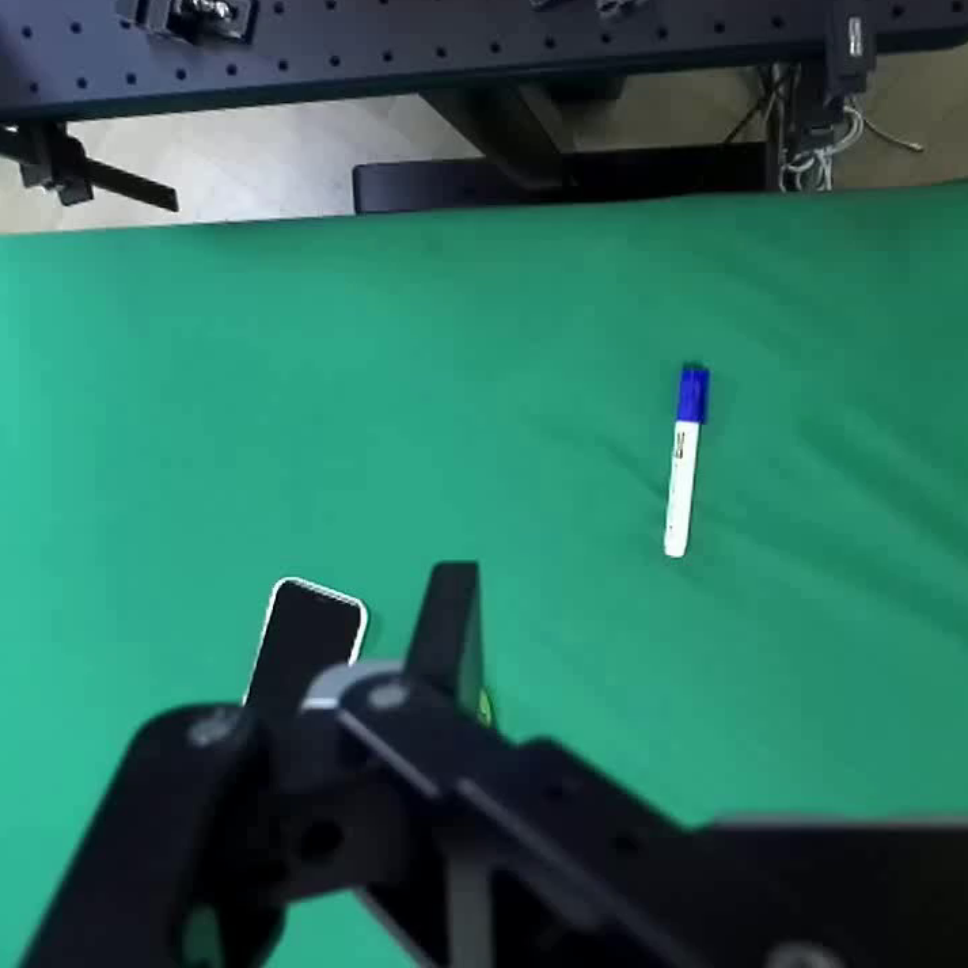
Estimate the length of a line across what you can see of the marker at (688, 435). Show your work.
Physical size ≈ 13.6 cm
Endpoints: (675, 557), (696, 366)
Apparent size = √((696 - 675)² + (557 - 366)²) = 192 px
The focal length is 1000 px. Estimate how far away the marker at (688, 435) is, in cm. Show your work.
Distance = focal length · physical size / apparent size = 1000 · 13.6 / 192 = 70.8 cm
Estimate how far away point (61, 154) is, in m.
0.649
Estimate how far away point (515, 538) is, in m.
0.728
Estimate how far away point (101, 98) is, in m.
0.572
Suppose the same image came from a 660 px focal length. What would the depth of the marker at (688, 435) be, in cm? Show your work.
Distance = focal length · physical size / apparent size = 660 · 13.6 / 192 = 46.8 cm
